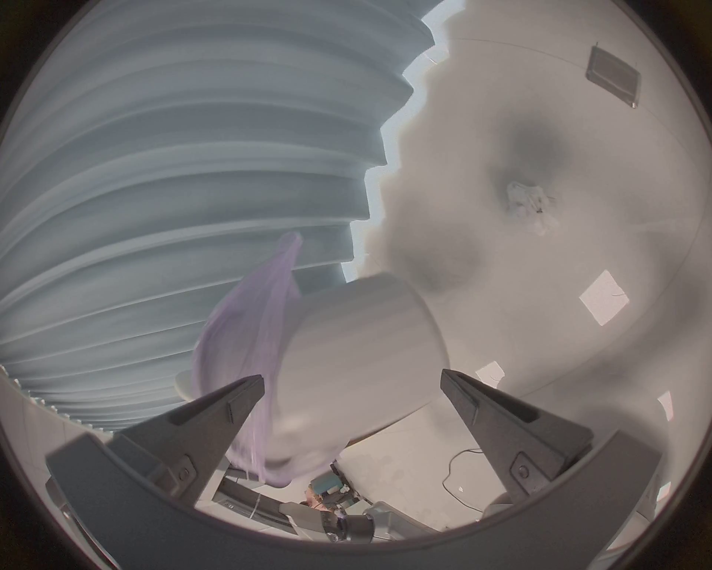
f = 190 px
The distance from the camera to the spot at pixel x=235, y=249 comes out to 56.3 centimetres.
The estimated depth of the spot at pixel x=366, y=260 from the camera is 83.0 centimetres.
The spot at pixel x=323, y=268 and the spot at pixel x=371, y=127 sit about 60.3 centimetres from each other.
The z-distance from the camera to the spot at pixel x=371, y=127 is 49.2 centimetres.
